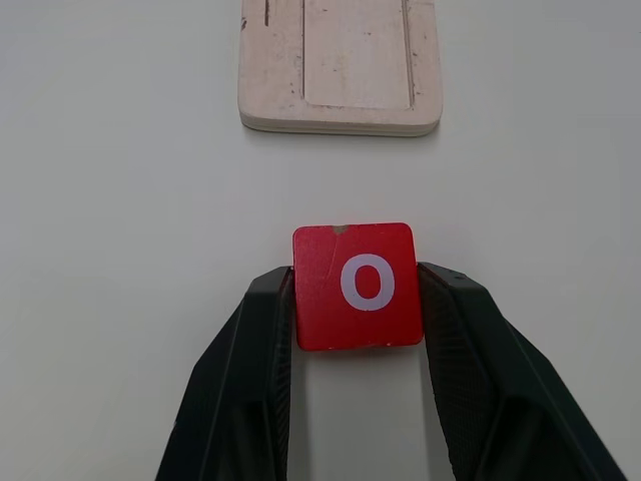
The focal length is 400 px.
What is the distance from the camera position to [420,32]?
0.121m

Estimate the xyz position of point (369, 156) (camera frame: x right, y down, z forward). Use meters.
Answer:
(0.016, -0.025, 0.118)

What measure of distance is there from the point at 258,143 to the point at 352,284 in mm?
53

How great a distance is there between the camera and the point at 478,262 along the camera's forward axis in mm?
111

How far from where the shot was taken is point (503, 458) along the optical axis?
0.063m

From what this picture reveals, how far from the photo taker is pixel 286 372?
79 millimetres

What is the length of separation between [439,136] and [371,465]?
0.093 meters

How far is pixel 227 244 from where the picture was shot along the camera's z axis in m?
0.109

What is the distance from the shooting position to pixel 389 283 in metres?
0.091

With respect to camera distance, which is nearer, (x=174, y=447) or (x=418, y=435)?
(x=174, y=447)

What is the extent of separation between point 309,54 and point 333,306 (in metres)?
0.076

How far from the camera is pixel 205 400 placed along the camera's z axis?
0.060 meters

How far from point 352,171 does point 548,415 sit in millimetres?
78

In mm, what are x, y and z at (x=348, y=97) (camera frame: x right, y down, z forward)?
(9, -42, 115)

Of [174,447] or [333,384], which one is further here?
[333,384]

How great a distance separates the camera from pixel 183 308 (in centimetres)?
10.4

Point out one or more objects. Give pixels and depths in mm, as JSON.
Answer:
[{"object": "red tile", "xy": [359, 287], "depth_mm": 91}]

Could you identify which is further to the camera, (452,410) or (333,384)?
(333,384)
